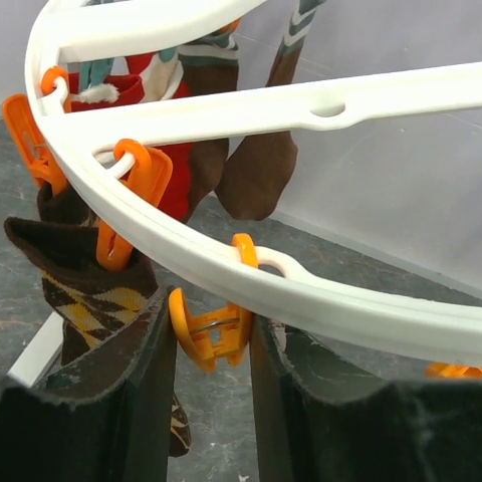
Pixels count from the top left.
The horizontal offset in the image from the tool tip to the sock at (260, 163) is 4.6 centimetres right.
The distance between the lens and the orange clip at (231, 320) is 12.6 centimetres.
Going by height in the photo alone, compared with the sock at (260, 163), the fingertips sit lower.
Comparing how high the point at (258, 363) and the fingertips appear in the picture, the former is lower.
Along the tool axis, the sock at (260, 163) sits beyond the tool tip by 26.2 centimetres.
